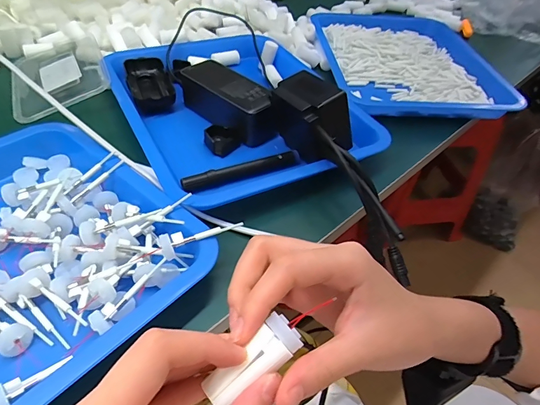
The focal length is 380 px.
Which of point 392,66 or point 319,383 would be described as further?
point 392,66

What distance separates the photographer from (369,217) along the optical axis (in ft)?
1.10

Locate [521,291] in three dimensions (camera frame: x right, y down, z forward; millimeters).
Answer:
(939, 333, 1412)

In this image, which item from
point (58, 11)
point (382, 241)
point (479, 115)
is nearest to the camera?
point (382, 241)

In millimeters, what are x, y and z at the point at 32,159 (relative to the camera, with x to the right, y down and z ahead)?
(-238, -43, 380)

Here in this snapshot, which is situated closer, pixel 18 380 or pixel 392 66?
pixel 18 380

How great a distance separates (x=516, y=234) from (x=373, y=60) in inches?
46.55

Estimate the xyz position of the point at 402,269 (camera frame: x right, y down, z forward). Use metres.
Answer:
(0.107, 0.054, 0.307)

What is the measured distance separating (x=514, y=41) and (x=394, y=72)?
37.8 centimetres

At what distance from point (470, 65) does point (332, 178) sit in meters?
0.39

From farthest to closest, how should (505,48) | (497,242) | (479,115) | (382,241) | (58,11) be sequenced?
(497,242)
(505,48)
(58,11)
(479,115)
(382,241)

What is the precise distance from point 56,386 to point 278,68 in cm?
47.6

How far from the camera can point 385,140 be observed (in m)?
0.42

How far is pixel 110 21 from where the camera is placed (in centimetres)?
60.4

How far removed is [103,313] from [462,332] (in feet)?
0.79

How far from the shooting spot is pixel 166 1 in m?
0.67

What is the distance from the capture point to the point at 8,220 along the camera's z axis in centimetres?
31.3

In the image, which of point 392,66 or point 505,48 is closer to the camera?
point 392,66

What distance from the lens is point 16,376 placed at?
237mm

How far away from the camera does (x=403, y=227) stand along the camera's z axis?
1.37m

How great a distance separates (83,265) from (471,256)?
1.46 meters

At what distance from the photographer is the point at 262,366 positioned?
0.17m

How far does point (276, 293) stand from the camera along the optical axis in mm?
180
